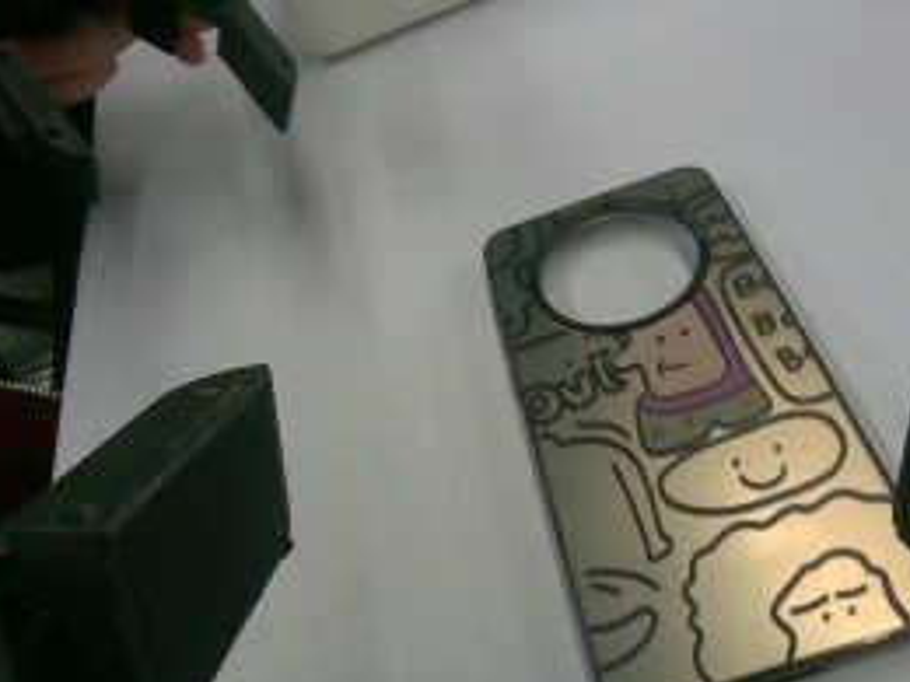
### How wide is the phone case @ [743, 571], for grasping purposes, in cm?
8 centimetres

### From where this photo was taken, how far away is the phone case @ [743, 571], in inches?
7 inches

